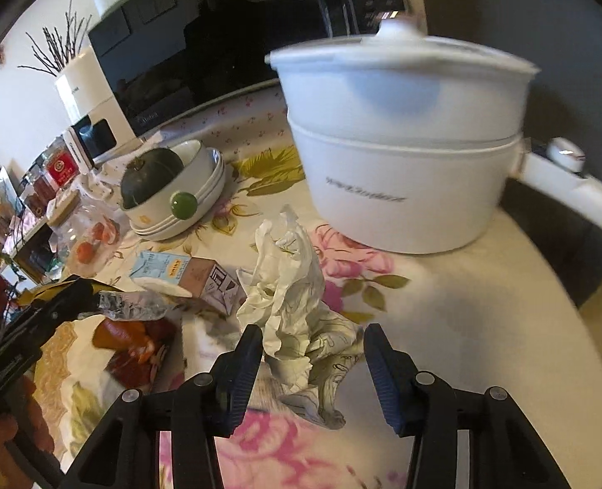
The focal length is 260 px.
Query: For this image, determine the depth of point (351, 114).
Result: 14.0 cm
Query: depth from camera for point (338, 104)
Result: 14.0 cm
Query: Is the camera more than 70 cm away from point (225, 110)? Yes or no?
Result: no
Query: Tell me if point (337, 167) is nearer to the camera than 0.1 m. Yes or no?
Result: no
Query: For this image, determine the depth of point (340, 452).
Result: 12.8 cm
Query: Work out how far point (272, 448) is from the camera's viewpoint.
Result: 13.9 cm
